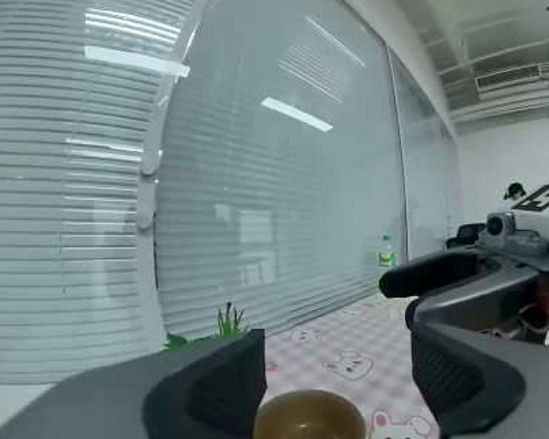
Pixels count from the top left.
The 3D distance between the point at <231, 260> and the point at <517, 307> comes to 19.2 in.
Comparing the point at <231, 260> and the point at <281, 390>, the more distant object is the point at <231, 260>.
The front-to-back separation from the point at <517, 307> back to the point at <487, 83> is 51.9 in.
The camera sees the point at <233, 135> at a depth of 19.6 in.
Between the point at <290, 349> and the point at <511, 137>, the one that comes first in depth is the point at <290, 349>.
